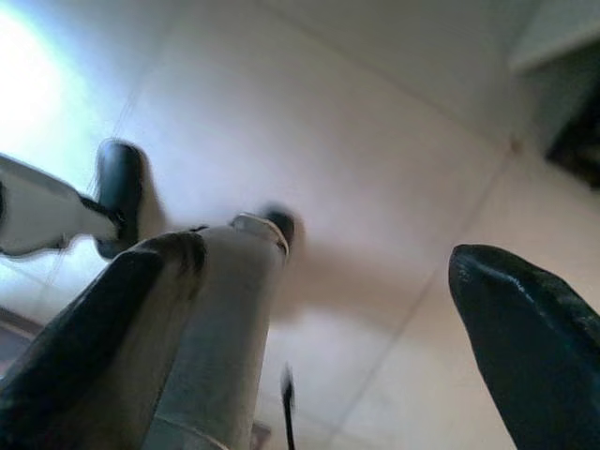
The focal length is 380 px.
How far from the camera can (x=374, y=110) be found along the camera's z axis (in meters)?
0.56

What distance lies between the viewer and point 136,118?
574 mm

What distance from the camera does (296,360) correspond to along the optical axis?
0.63m

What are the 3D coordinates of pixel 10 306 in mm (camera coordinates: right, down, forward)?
(-481, 142, 629)

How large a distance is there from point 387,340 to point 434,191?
25.2 cm

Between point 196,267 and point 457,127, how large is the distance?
21.86 inches

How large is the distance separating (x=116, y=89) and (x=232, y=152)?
196 mm

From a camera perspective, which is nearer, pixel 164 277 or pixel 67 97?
pixel 164 277

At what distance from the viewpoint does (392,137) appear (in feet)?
1.86

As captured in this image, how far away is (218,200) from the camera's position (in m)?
0.59

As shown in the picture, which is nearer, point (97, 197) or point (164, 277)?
point (164, 277)

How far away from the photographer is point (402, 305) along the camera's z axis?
61.1cm

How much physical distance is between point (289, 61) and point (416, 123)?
8.20 inches

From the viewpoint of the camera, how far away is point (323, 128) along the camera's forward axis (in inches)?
22.34

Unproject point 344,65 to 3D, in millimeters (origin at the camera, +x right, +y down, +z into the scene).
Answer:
(64, -225, 550)

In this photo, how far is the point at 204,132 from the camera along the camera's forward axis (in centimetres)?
57.6

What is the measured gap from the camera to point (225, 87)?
56.3 centimetres

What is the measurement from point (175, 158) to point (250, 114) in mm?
134

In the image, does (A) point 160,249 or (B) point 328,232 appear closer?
(A) point 160,249

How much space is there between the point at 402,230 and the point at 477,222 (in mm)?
115

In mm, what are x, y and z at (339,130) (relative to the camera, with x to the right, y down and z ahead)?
(59, -134, 567)
